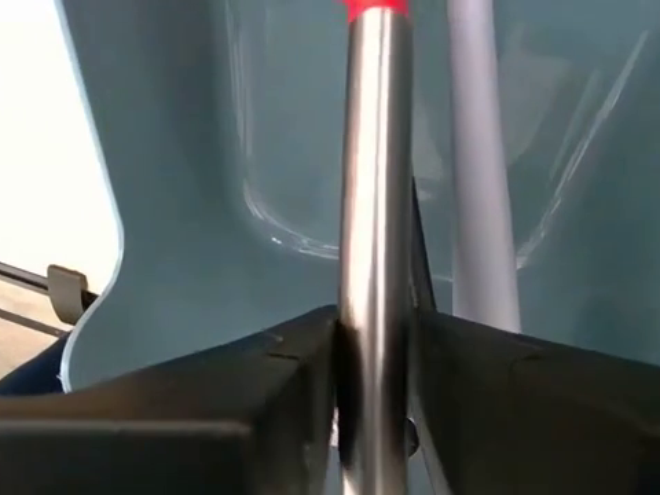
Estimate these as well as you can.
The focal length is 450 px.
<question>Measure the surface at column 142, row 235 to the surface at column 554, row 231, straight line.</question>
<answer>The distance is about 7 in.</answer>
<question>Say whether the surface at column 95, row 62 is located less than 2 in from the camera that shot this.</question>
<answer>No</answer>
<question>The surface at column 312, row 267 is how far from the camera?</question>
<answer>I'd estimate 9 in.</answer>
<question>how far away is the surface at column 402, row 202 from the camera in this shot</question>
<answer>Estimated at 3 in.</answer>
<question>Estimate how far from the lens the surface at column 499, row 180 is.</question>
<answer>I'd say 5 in.</answer>
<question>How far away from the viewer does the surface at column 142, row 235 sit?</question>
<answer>About 7 in.</answer>
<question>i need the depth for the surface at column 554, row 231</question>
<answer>8 in, roughly.</answer>
